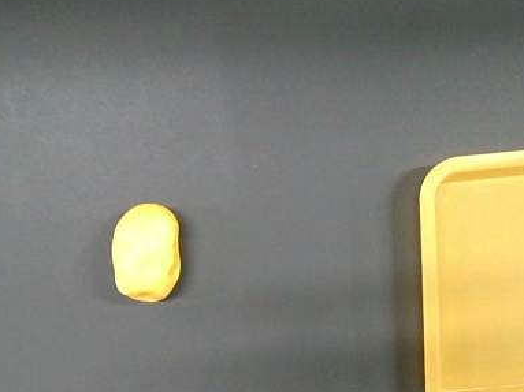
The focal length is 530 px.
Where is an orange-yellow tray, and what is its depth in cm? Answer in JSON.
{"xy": [519, 226], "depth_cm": 51.6}
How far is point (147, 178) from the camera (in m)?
0.519
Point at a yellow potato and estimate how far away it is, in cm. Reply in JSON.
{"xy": [145, 250], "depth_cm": 48.3}
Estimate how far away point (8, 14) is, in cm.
49.8
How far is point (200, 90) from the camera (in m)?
0.505
